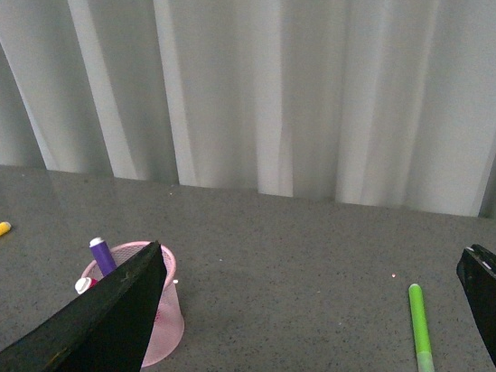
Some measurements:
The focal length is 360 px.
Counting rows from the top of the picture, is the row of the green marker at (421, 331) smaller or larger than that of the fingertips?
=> larger
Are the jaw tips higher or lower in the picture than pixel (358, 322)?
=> higher
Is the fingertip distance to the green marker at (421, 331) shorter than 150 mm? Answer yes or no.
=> no
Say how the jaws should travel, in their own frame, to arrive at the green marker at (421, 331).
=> 150 mm right, 275 mm down, 176 mm forward
